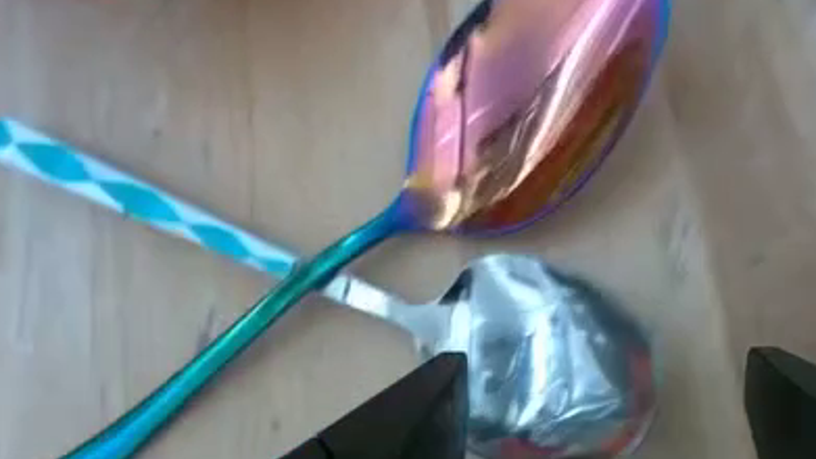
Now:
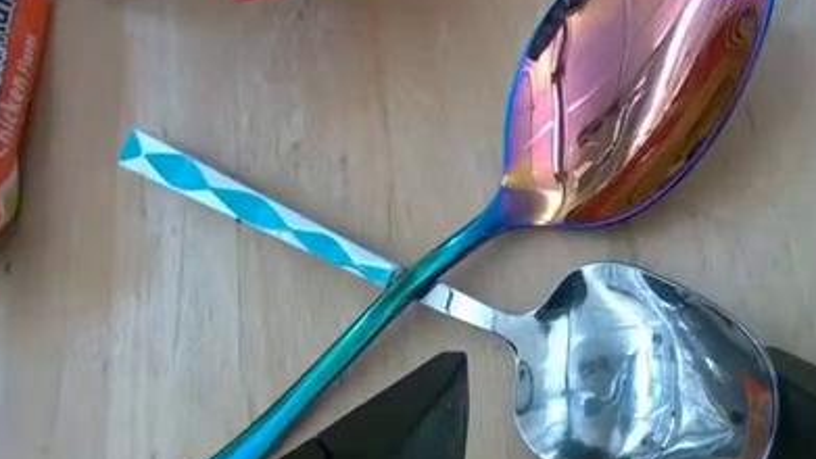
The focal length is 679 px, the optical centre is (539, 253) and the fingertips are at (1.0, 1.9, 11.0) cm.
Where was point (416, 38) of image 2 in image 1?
[282, 33]
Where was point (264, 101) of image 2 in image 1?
[121, 86]
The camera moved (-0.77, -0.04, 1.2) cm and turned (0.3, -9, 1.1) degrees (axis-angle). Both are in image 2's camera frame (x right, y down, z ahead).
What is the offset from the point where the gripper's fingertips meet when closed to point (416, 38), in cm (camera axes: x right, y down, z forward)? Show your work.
Same point in image 1: (282, 33)
Lens distortion: small
Corrected for the turn = (282, 33) rotated by (-0.3, 9, -1.1) degrees = (394, 51)
Shift in x = 394 − 416 = -22 px
Pixels from centre = 394 − 539 = -145 px
Depth = (focal length × move right − pixels from centre × move ahead) ÷ shift = (679 × (-0.77) − (-145) × 1.2) ÷ (-22) = (-522.83 − (-174)) ÷ (-22) = -348.83 ÷ (-22) = 15.9 cm
Right of the camera = (x − centre x) × depth ÷ focal length = (416 − 539) × 15.9 ÷ 679 = -2.9 cm
Down from the camera = (y − centre y) × depth ÷ focal length = (38 − 253) × 15.9 ÷ 679 = -5.0 cm
From the fingertips = (right, down, depth) − fingertips = (-2.9, -5.0, 15.9) − (1.0, 1.9, 11.0) = (-3.9, -6.9, 4.9) cm
Between the fingers? no
